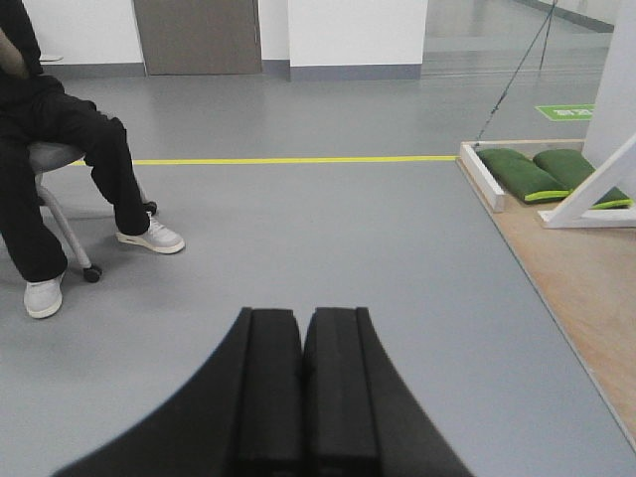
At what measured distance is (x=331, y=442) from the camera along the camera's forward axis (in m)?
0.087

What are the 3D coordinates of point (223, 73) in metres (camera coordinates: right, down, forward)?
(-0.649, -1.133, 3.878)

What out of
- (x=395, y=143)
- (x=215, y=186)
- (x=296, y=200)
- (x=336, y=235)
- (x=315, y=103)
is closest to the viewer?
(x=336, y=235)

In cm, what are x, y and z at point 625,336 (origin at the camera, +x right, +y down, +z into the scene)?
(85.5, 32.0, 131.7)

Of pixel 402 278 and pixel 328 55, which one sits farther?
pixel 328 55

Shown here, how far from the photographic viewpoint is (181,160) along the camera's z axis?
97.46 inches

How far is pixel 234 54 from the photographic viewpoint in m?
3.795

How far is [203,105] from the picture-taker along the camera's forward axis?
321.2cm

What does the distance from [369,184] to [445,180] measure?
341 mm

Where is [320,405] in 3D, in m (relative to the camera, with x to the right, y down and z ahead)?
(0.003, 0.037, 0.097)

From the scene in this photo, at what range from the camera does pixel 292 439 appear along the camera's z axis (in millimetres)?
90

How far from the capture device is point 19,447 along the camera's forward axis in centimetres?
110.3

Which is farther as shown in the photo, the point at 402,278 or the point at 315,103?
the point at 315,103

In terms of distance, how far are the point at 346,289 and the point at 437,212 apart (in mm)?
606

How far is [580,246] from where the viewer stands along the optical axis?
1.681m

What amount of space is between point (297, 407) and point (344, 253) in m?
1.625

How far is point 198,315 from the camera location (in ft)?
4.813

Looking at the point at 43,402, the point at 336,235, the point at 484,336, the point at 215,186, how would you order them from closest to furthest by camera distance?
the point at 43,402 → the point at 484,336 → the point at 336,235 → the point at 215,186

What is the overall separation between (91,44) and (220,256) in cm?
288.7

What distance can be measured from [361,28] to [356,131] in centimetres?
110.2

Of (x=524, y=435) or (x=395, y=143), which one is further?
(x=395, y=143)

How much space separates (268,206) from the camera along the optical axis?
203.4cm

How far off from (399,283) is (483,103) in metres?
1.937
